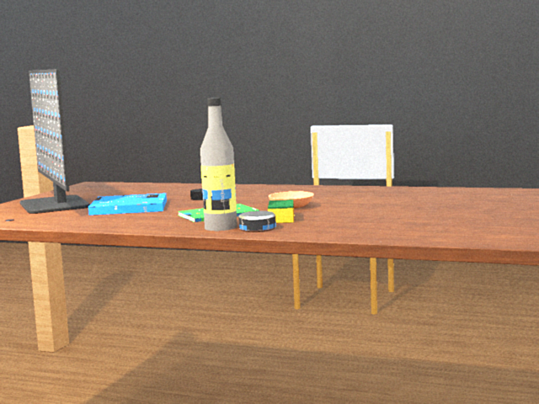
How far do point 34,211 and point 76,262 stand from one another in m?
3.02

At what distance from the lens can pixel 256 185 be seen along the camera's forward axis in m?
2.58

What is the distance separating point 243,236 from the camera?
1822mm

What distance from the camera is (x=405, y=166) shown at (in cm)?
478.6

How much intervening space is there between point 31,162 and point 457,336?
192.5 centimetres

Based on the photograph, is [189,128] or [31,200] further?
[189,128]

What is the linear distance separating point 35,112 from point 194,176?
2.80m

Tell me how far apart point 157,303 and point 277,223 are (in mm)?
2359

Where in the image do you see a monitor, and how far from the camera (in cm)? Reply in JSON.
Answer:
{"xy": [50, 144], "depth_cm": 227.0}

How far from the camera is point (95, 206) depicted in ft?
7.13

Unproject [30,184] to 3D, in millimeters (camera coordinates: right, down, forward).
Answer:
(-987, -71, 3418)

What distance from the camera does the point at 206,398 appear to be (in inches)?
117.06

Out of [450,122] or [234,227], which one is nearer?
[234,227]

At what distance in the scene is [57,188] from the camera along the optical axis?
2330 mm

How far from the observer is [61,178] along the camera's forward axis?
7.128 feet

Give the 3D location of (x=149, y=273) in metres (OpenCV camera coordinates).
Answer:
(-0.699, 0.415, 4.821)

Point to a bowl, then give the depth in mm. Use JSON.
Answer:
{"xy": [299, 197], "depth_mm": 2211}

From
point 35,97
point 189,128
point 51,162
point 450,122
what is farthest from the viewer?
point 189,128

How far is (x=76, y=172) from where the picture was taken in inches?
219.12
